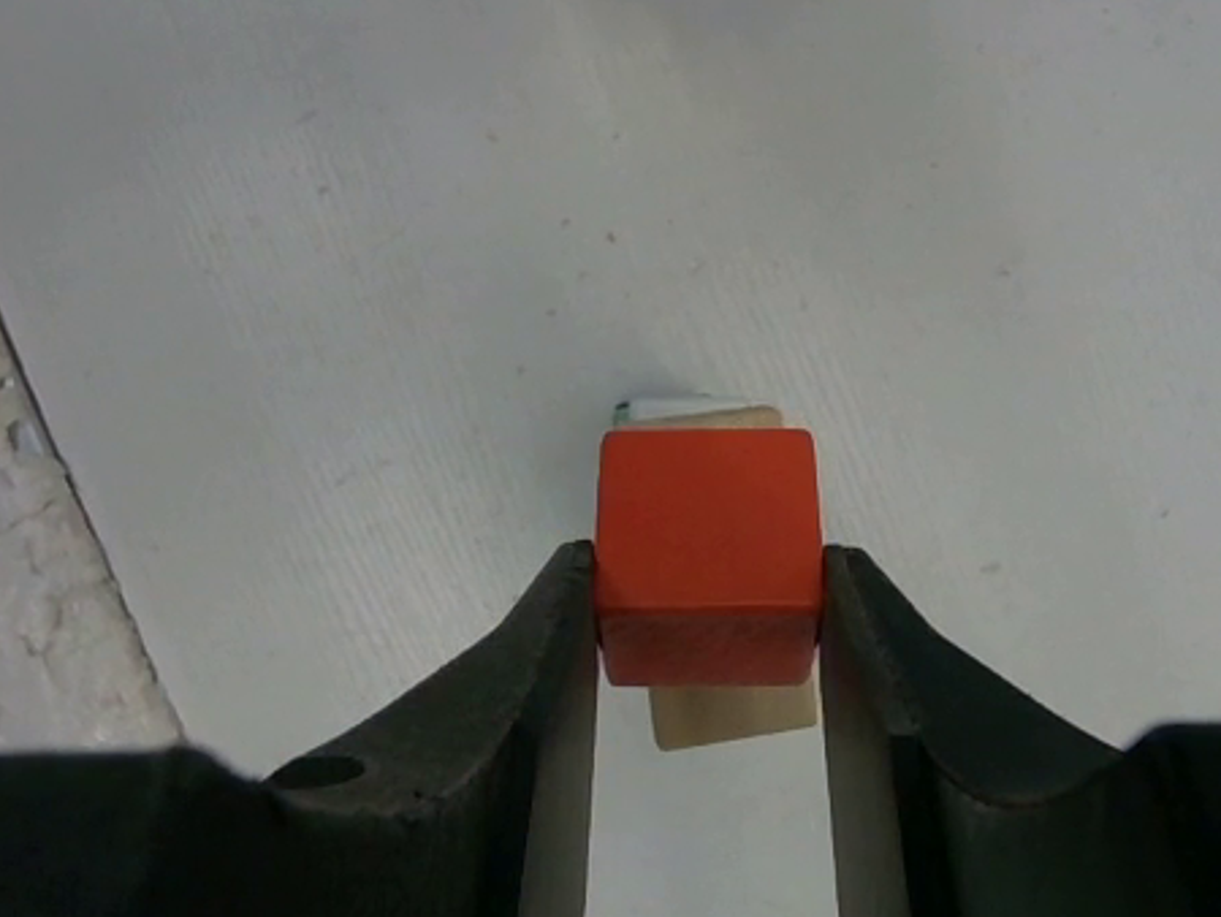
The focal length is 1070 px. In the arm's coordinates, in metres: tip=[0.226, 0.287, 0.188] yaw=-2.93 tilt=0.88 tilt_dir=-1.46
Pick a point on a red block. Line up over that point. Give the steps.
Red block: at (712, 522)
Going straight down, the gripper lands at: (719, 544)
Gap right in the picture ≈ -0.002 m
Gap up in the picture ≈ 0.005 m
Picture right, in the arm's axes = (cos(yaw), sin(yaw)) = (cos(-2.93), sin(-2.93)) = (-0.978, -0.210)
Picture up, in the arm's axes = (-sin(yaw), cos(yaw)) = (0.210, -0.978)
Move = gap right * picture right + gap up * picture up = -0.002 * (-0.978, -0.210) + 0.005 * (0.210, -0.978) = (0.003, -0.004) m
New position = tip + move = (0.226, 0.287) + (0.003, -0.004) = (0.229, 0.283) m
Distance to move = sqrt(0.003^2 + (-0.004)^2) = 0.005 m
Lined up to begin with (within 0.02 m)? 0.005 < 0.02, so yes
